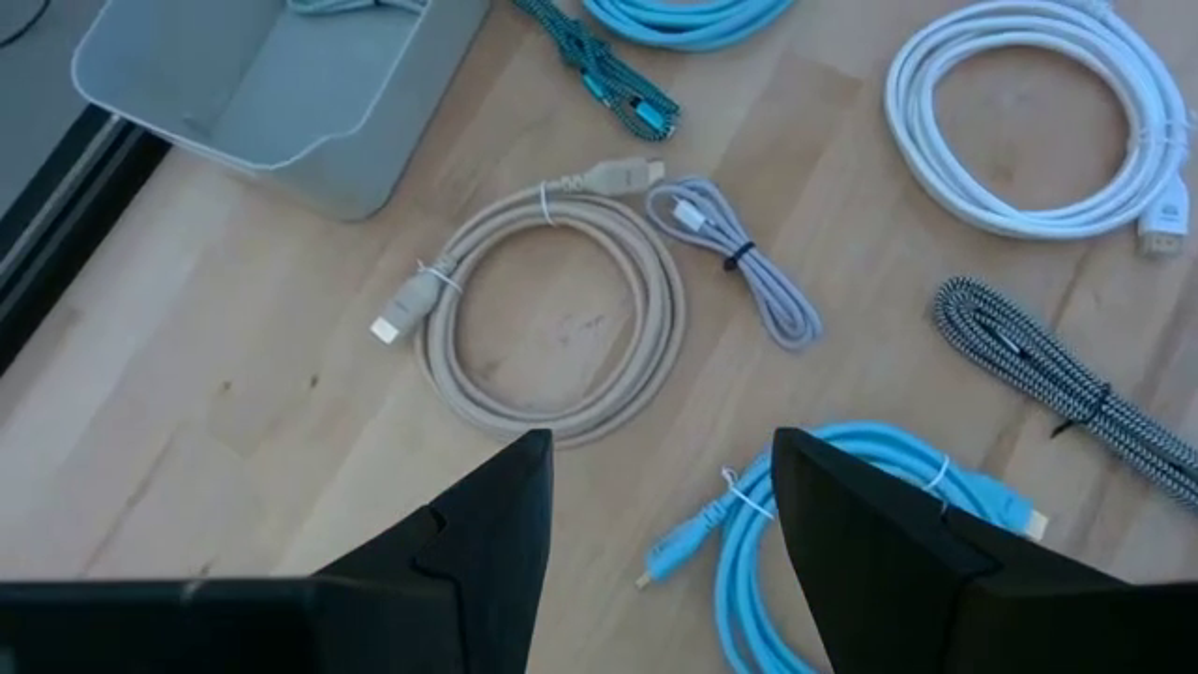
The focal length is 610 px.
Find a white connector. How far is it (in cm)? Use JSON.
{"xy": [1163, 223], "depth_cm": 29.9}
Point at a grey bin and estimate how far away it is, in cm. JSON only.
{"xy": [292, 94], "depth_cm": 37.0}
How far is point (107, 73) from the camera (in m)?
0.304
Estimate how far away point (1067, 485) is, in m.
0.288
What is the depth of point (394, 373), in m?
0.331
